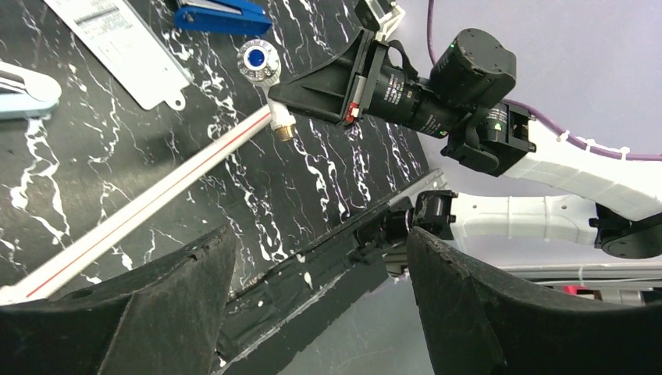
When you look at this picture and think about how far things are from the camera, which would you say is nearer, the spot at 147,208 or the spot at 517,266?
the spot at 147,208
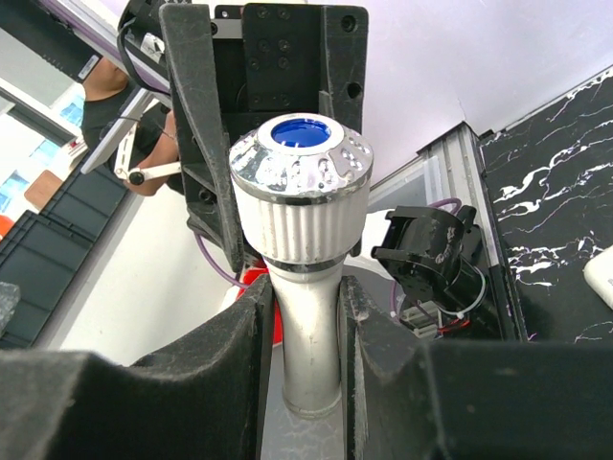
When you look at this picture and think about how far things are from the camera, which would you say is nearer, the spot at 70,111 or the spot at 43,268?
the spot at 43,268
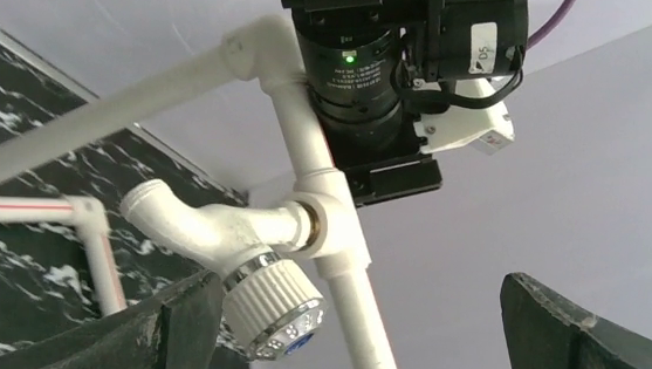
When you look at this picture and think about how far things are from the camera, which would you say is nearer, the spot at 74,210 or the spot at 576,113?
the spot at 74,210
